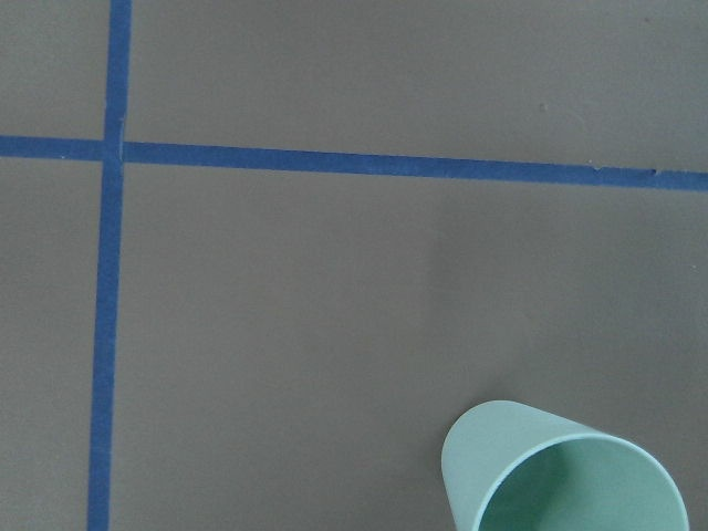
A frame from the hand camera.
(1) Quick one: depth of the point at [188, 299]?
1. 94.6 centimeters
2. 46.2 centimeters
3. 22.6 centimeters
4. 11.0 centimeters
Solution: 3
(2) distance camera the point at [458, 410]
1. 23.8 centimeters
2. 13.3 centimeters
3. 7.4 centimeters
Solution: 1
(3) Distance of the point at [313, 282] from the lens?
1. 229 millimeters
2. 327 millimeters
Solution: 1
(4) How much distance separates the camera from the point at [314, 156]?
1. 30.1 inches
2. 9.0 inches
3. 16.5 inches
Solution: 2
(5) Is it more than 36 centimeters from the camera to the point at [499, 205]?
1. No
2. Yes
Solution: 1
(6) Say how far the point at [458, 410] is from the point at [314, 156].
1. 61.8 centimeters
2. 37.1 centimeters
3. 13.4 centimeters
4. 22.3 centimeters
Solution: 3
